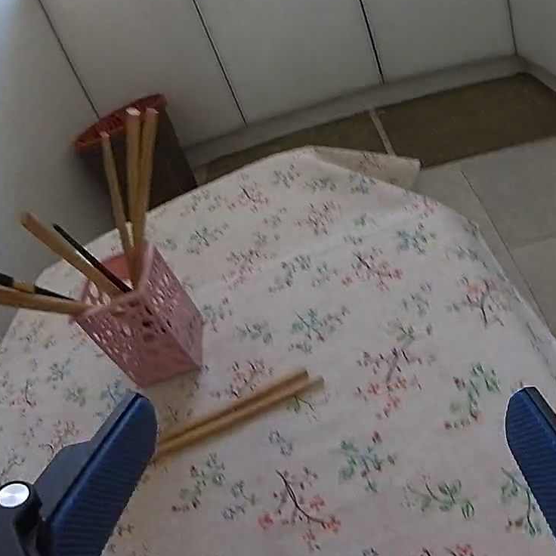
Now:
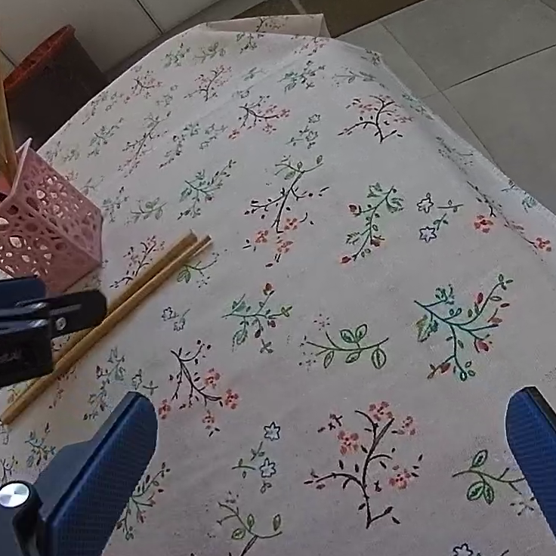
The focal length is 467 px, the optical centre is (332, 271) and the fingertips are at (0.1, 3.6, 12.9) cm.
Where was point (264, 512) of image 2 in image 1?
out of view
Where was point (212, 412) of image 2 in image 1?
[314, 532]
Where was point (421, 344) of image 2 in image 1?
[503, 503]
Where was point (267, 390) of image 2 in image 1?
[368, 521]
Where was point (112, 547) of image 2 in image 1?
out of view
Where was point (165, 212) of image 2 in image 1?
[274, 339]
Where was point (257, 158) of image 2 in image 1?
[370, 312]
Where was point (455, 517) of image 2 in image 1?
out of view
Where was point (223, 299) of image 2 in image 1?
[332, 436]
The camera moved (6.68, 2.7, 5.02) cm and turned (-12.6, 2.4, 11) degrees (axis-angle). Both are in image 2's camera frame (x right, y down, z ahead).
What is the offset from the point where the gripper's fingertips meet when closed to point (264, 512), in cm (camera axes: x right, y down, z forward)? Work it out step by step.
In image 1: out of view, so can't triangulate
Estimated depth ≈ 19.6 cm
Right of the camera ≈ -3.2 cm
Down from the camera ≈ 11.3 cm
From the fingertips = (right, down, depth) − fingertips = (-3.2, 11.3, 19.6) − (0.1, 3.6, 12.9) = (-3.3, 7.7, 6.7) cm
Between the fingers? no
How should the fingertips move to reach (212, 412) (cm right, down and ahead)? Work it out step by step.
In image 1: (314, 532)
Lens distortion: too large to triangulate
Estimated depth ≈ 23.5 cm
Right of the camera ≈ -6.4 cm
Down from the camera ≈ 7.5 cm
From the fingertips = (right, down, depth) − fingertips = (-6.4, 7.5, 23.5) − (0.1, 3.6, 12.9) = (-6.5, 3.9, 10.6) cm
Between the fingers? no
